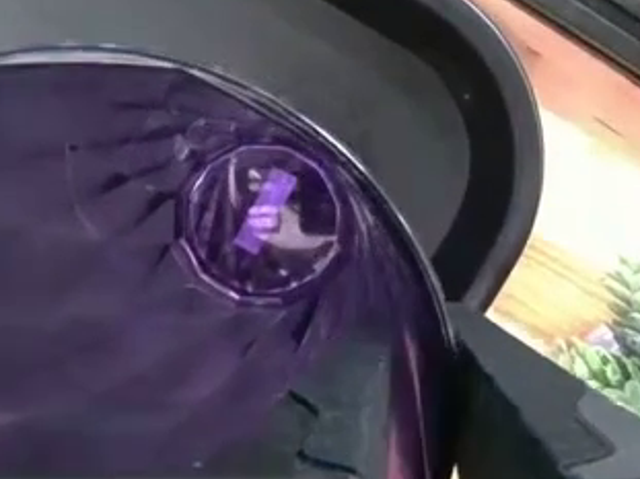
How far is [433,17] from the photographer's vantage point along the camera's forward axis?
0.21 m

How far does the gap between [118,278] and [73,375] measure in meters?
0.02

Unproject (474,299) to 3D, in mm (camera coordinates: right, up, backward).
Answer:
(52, -20, -224)

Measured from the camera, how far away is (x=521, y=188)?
21.7 cm

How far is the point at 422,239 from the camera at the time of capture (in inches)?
9.53

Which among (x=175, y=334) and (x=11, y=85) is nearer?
(x=11, y=85)

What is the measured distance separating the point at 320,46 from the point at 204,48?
0.132ft

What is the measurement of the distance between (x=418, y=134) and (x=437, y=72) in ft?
0.07

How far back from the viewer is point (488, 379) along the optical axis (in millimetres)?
79

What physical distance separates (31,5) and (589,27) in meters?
0.19

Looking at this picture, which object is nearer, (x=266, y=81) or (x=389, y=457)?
(x=389, y=457)

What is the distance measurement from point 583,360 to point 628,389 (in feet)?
0.05

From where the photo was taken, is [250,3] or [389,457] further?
[250,3]

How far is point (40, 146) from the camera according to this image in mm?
98

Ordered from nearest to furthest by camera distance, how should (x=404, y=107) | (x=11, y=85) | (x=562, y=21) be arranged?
1. (x=11, y=85)
2. (x=562, y=21)
3. (x=404, y=107)

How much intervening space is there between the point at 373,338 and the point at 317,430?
2.7cm

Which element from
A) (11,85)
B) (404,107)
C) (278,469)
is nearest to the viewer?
(278,469)

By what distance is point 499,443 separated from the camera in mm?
77

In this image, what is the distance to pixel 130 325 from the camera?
11.8 centimetres

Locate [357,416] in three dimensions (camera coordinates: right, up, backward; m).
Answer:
(0.004, -0.018, -0.068)

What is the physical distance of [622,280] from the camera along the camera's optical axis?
0.580 feet

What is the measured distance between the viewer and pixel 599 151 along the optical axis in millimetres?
232

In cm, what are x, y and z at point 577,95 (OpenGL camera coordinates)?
(9.1, 5.1, -22.9)
